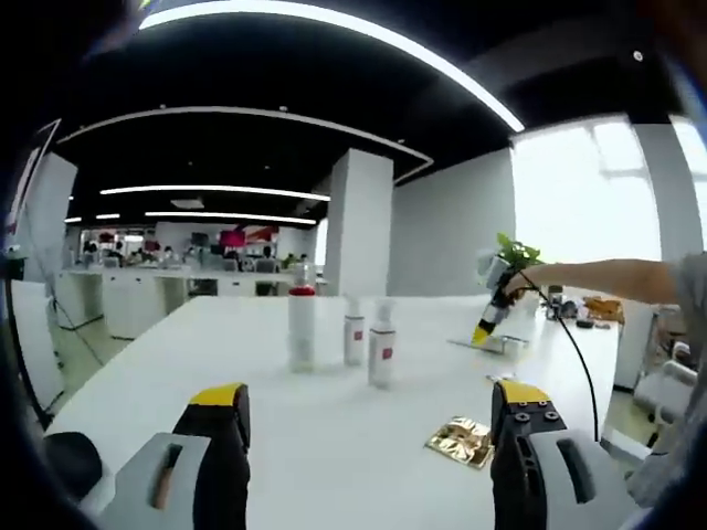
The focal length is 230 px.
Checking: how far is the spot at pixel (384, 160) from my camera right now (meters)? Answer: 3.095
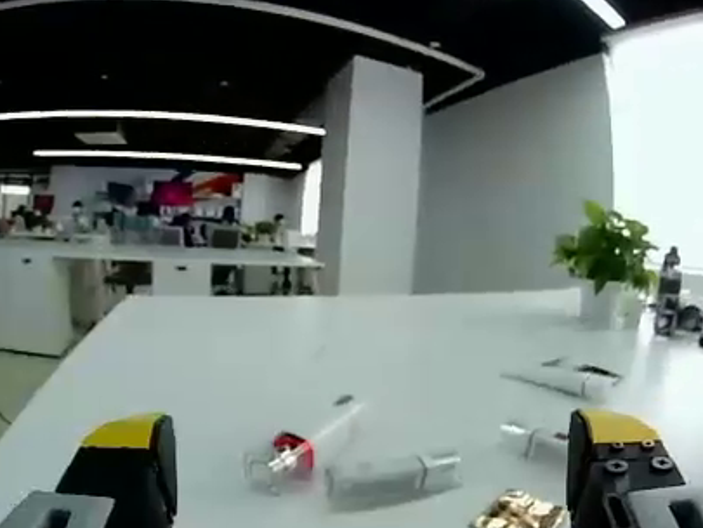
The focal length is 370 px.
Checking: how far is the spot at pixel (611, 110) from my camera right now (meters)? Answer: 1.995
